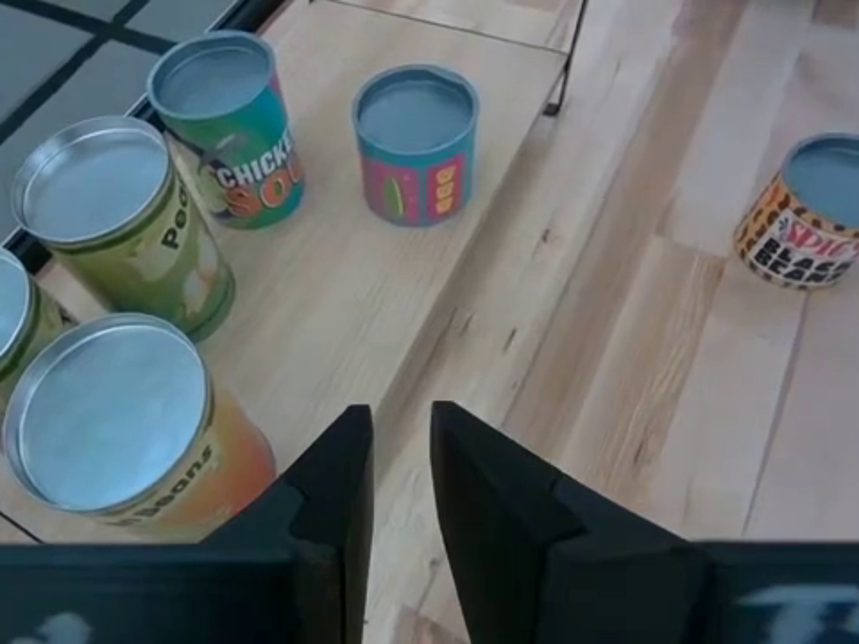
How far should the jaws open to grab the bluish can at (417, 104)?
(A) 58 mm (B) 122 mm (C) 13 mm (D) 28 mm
A
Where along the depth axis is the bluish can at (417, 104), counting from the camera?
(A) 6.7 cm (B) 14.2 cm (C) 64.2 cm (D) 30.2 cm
D
